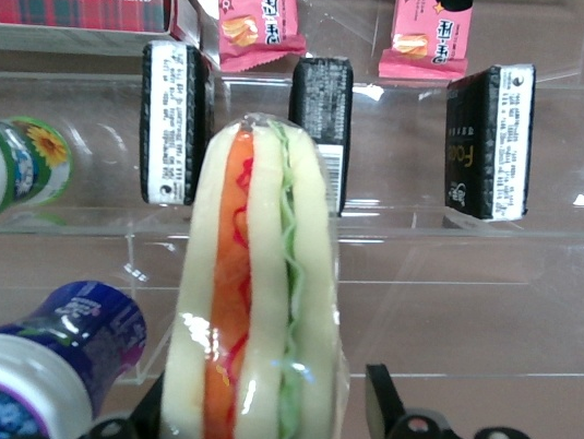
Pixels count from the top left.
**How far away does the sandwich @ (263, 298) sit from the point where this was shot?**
Roughly 13.2 centimeters.

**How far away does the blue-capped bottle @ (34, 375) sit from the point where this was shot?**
Roughly 12.5 centimeters.

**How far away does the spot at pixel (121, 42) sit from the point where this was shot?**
Roughly 24.0 centimeters.

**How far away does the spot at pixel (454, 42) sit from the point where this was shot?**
Roughly 26.8 centimeters.

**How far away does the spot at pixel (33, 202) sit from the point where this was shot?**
Roughly 22.9 centimeters.

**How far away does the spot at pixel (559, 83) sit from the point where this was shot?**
Roughly 33.7 centimeters.

